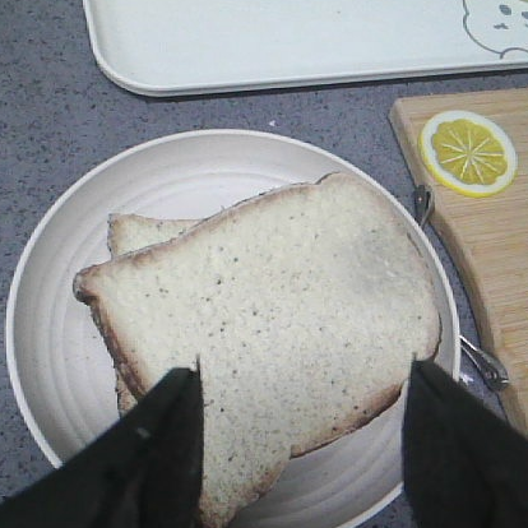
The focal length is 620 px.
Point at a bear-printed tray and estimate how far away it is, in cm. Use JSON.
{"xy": [175, 37], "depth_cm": 37.3}
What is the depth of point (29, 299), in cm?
26.6
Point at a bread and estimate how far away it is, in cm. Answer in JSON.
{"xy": [299, 292], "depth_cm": 25.8}
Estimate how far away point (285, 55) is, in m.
0.384
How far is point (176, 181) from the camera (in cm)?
31.8
